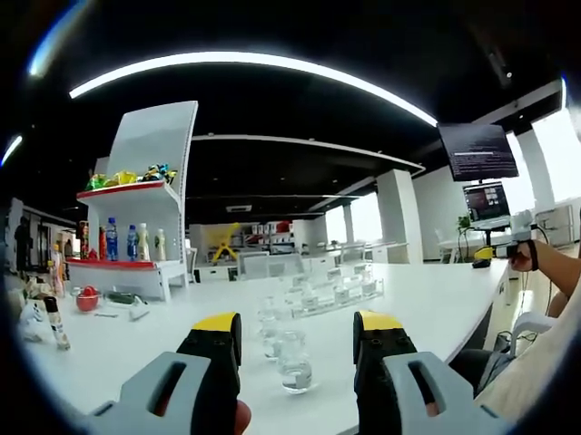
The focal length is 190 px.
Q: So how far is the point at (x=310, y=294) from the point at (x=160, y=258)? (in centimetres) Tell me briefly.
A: A string stretched from the point at (x=310, y=294) to the point at (x=160, y=258) would measure 84.3 centimetres.
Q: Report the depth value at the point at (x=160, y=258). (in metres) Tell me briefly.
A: The point at (x=160, y=258) sits 0.842 metres from the camera.
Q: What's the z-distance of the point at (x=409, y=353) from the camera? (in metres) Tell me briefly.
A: The point at (x=409, y=353) appears at a camera distance of 0.047 metres.
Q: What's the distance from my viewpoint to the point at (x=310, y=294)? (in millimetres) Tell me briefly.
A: In camera coordinates, the point at (x=310, y=294) has a depth of 535 millimetres.
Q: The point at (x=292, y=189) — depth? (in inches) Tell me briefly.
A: Along the camera's viewing axis, the point at (x=292, y=189) is 214.5 inches out.
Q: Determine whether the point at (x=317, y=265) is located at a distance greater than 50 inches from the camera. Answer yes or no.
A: yes
